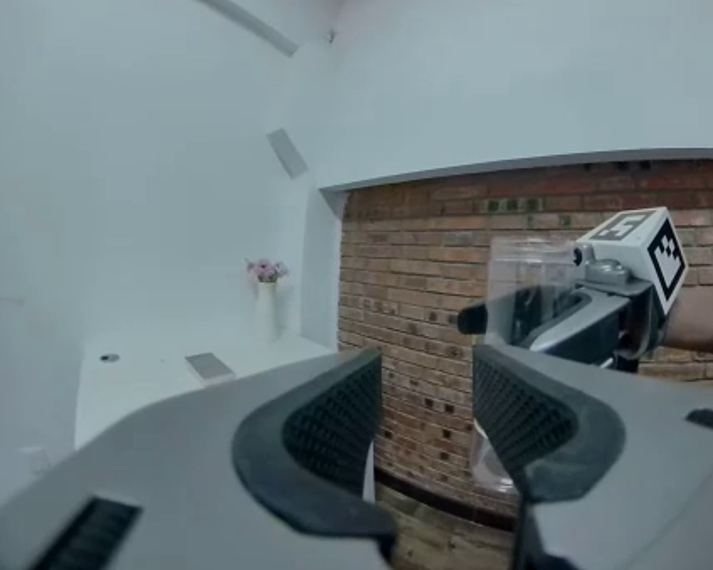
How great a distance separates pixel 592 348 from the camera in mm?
115

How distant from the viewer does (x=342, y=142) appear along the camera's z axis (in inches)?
39.89

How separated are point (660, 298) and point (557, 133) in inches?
25.85

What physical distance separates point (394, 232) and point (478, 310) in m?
0.850

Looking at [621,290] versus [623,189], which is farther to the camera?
[623,189]

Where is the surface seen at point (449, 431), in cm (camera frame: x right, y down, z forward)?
(33.5, 60.0, 93.4)

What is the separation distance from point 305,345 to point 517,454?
1.031 m

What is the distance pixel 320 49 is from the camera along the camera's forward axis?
960 millimetres

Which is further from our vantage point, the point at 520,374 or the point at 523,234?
the point at 523,234

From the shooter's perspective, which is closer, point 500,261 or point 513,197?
point 500,261

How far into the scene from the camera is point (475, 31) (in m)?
0.569

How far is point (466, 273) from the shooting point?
2.727ft

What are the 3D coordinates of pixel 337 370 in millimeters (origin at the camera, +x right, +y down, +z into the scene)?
(-8, 34, 106)

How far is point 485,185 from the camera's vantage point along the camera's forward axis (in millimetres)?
750

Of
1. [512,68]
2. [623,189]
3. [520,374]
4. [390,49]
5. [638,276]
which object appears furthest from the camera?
[390,49]

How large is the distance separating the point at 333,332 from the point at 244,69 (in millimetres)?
1299

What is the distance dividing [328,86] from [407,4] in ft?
1.885

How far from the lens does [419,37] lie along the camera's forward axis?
723mm

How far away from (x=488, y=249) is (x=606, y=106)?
1.940 feet

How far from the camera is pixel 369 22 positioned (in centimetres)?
89.7

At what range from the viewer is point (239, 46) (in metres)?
0.847

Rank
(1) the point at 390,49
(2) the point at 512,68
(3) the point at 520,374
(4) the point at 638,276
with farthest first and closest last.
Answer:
(1) the point at 390,49
(2) the point at 512,68
(4) the point at 638,276
(3) the point at 520,374

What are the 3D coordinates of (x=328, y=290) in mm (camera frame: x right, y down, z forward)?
(-132, 25, 1254)
